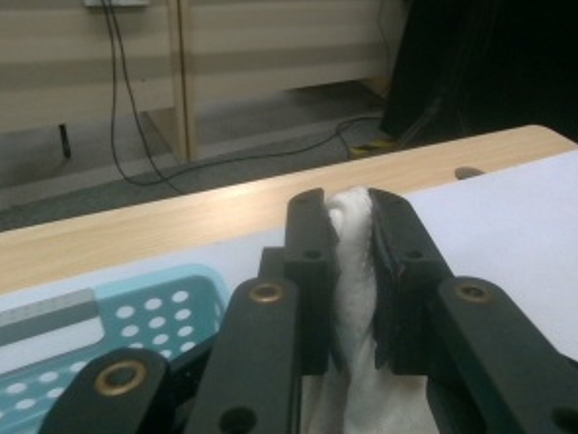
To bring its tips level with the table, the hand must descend 19.9 cm.
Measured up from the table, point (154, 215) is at 0.0 cm.
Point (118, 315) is 7.6 cm above the table.
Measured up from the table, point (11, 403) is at 3.6 cm.
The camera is 26.8 cm above the table.
